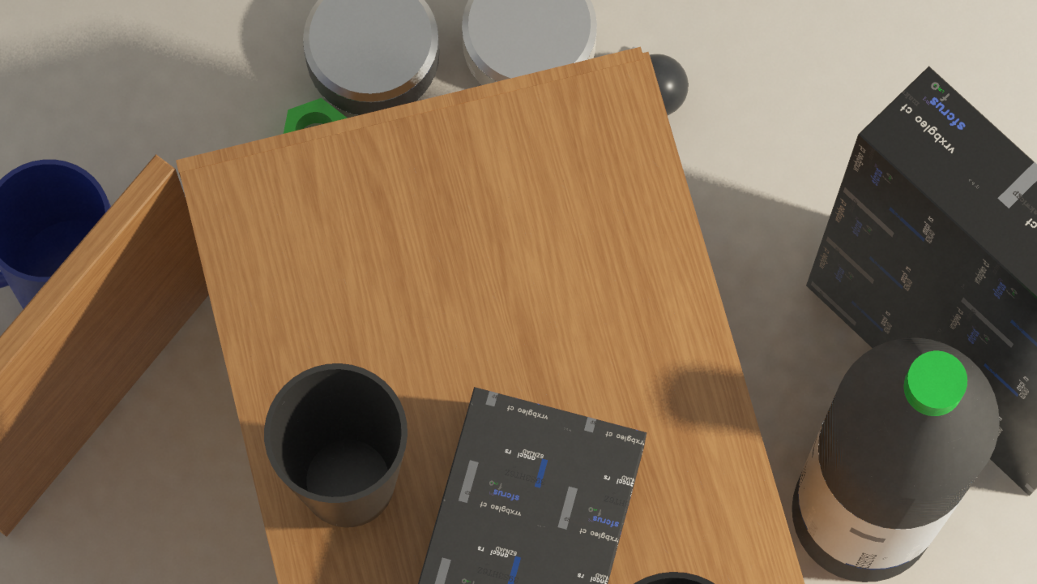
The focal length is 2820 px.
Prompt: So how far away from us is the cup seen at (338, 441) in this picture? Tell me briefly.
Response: Looks like 1.49 metres.

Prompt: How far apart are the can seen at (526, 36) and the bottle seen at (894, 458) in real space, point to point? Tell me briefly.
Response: Around 0.43 metres, point to point.

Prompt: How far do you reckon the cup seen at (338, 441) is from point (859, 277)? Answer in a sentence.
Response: They're about 0.35 metres apart.

